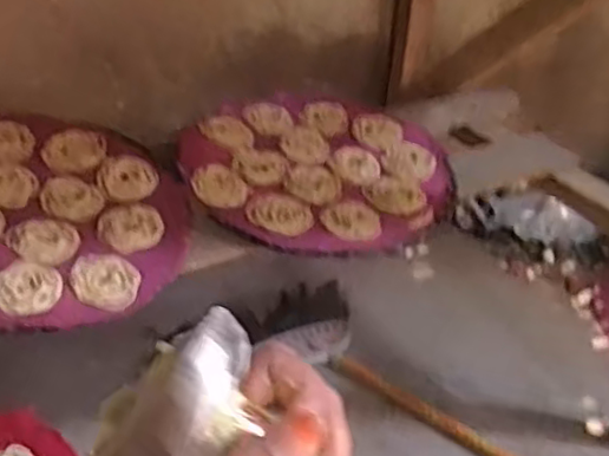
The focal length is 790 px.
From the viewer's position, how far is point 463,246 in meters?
1.621

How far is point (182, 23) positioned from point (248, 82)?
158 mm

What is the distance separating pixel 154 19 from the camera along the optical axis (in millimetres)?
1200

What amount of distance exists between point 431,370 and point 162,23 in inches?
27.36

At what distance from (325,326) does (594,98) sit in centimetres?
87.3

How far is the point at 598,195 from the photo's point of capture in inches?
42.08

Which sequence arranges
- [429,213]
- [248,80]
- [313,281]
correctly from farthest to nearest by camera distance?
[313,281] > [248,80] > [429,213]

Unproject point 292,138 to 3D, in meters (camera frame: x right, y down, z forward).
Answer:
(-0.017, -0.124, 1.100)

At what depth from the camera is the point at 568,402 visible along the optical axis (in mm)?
1236

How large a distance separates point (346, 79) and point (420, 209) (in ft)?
1.588

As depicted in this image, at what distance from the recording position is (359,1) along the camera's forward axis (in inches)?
53.08

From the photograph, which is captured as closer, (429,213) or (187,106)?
(429,213)

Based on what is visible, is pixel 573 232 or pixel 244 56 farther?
pixel 573 232

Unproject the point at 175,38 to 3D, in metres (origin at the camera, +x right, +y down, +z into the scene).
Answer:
(-0.201, -0.294, 1.233)

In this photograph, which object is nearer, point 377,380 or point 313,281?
point 377,380

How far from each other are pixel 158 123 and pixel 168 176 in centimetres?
33.6

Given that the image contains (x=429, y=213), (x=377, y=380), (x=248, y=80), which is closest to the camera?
(x=429, y=213)

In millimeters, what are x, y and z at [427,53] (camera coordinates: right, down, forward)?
(218, -307, 1402)

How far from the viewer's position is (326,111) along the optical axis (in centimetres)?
116.7

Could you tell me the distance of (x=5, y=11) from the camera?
3.709ft

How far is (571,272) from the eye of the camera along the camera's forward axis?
5.061 ft

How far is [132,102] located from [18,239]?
1.472 feet

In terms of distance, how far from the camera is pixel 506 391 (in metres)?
1.259
